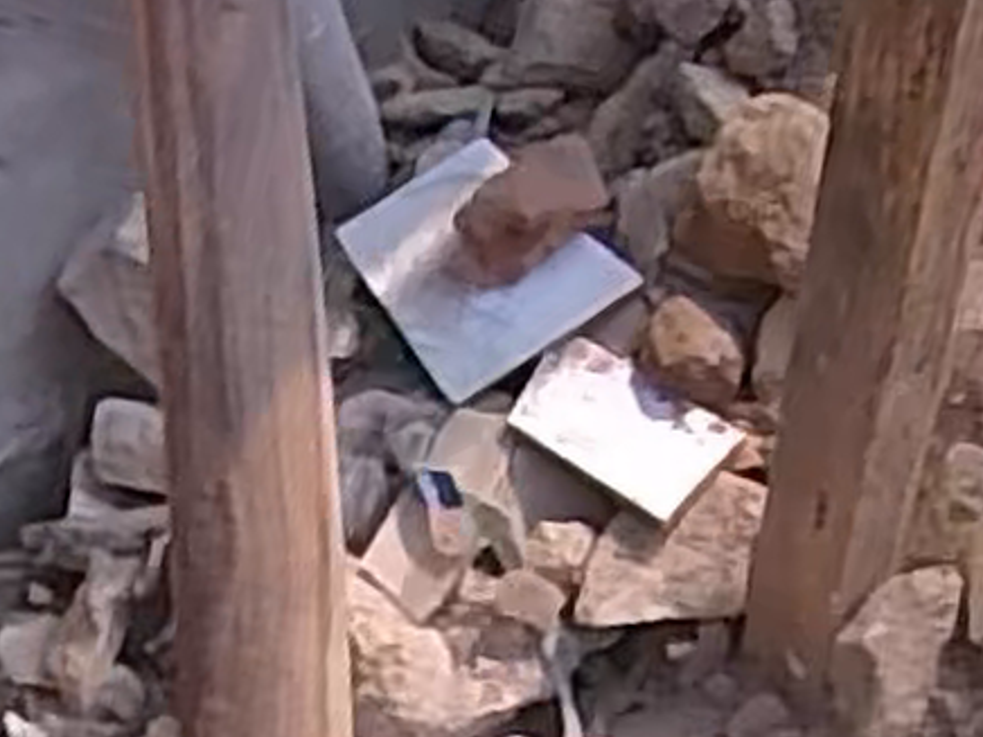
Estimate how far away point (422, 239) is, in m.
1.025
